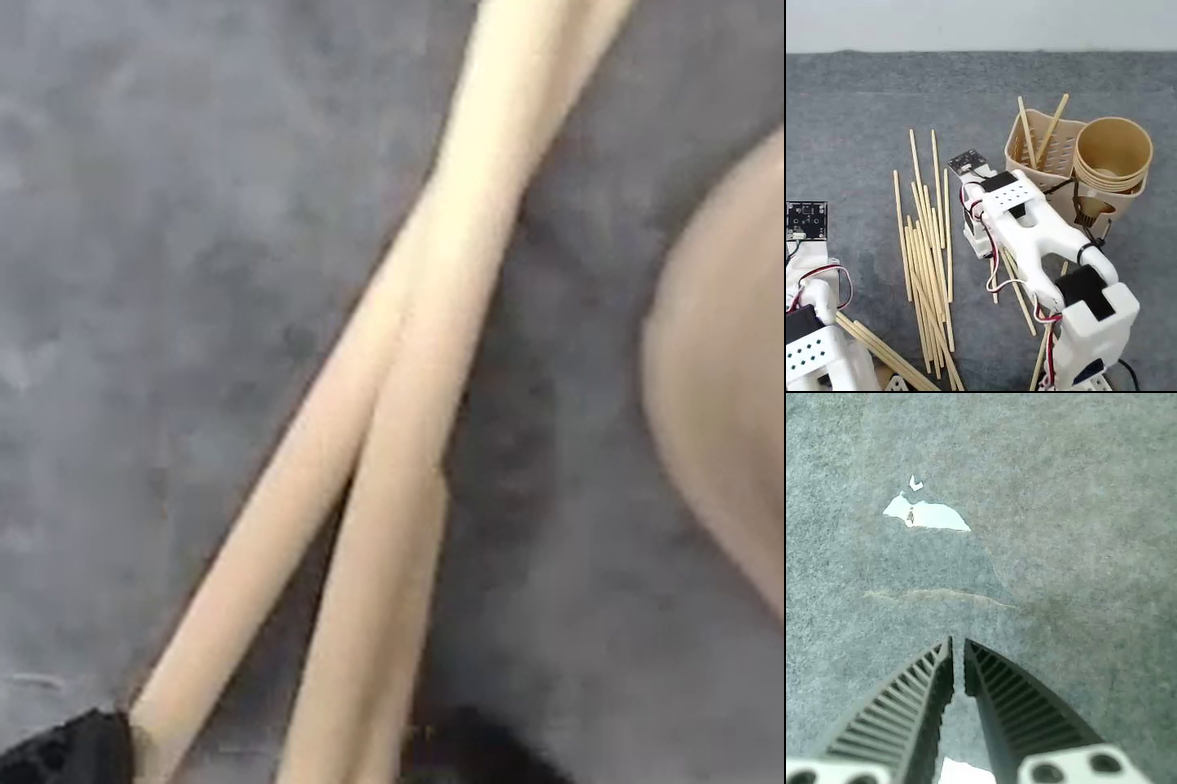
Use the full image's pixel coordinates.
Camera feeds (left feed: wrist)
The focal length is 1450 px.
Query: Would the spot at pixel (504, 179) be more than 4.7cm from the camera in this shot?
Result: Yep.
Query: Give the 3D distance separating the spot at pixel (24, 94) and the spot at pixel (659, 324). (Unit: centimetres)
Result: 4.7cm.
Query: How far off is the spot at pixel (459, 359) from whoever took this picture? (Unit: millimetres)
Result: 106mm.
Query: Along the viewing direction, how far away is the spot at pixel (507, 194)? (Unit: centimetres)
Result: 10.2cm.
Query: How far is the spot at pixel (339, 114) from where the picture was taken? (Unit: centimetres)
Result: 10.1cm.
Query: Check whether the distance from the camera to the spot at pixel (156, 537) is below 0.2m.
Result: Yep.
